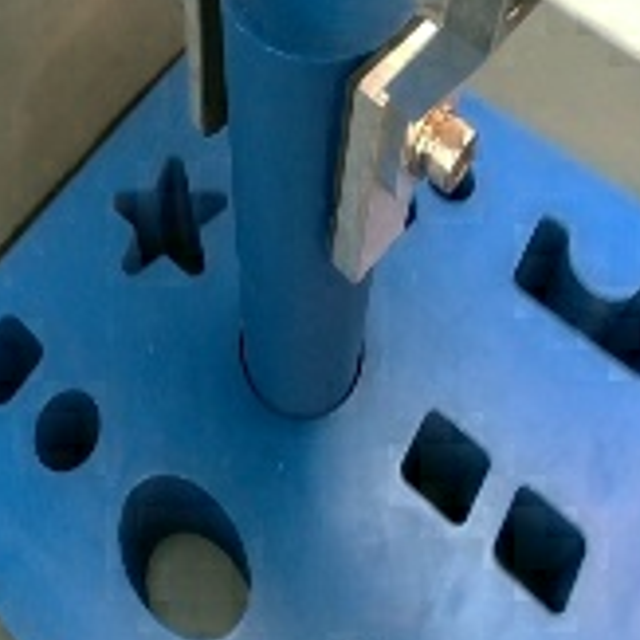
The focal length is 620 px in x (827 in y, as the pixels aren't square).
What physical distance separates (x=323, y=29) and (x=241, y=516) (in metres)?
0.117

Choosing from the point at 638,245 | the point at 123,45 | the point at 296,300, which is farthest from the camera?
the point at 123,45

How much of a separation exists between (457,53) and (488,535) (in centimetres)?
12.4

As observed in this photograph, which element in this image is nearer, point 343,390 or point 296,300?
point 296,300

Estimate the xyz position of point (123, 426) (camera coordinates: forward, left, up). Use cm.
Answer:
(20.1, 6.6, -2.7)

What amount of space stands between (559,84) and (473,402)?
0.637 feet

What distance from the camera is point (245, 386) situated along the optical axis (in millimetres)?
210

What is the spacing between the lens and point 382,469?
20.2 centimetres

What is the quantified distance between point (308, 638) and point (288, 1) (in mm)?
131

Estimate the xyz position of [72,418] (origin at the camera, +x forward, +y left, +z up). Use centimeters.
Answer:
(21.3, 8.9, -2.7)

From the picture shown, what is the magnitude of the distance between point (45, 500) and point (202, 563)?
67 millimetres

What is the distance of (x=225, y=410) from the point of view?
206mm

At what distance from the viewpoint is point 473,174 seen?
0.253m

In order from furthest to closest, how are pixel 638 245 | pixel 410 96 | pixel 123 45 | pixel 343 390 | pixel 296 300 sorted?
pixel 123 45
pixel 638 245
pixel 343 390
pixel 296 300
pixel 410 96

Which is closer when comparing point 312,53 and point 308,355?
point 312,53

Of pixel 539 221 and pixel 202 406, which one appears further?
pixel 539 221

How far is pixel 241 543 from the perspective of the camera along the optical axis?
0.193 m

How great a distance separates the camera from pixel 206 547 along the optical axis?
0.236 m

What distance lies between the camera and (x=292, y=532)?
0.192 meters

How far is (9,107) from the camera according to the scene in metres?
0.275

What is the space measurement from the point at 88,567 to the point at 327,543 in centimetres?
7.4

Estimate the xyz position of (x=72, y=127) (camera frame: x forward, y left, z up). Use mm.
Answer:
(296, 125, 73)

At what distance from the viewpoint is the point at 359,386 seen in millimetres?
213
